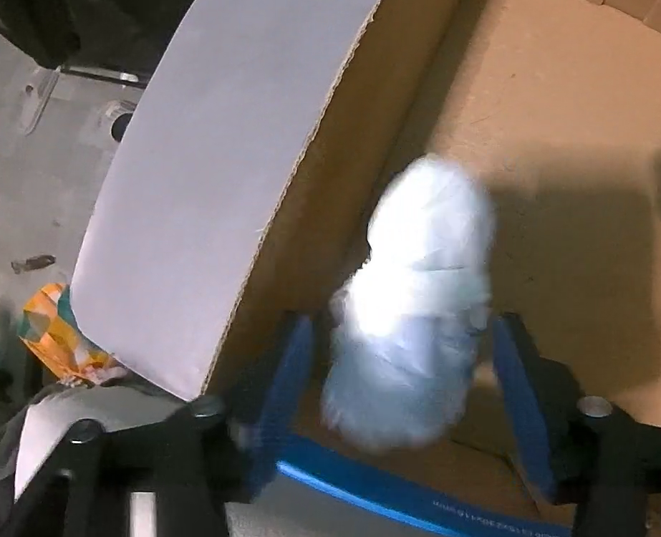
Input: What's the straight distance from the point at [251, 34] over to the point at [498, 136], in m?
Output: Approx. 0.18 m.
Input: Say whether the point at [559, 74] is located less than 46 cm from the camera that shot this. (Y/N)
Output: Y.
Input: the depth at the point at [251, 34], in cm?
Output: Approx. 26 cm.
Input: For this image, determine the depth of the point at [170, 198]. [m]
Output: Approx. 0.26 m.
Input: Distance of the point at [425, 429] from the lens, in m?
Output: Approx. 0.11 m.
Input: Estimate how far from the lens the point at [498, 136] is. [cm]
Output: Approx. 23 cm.
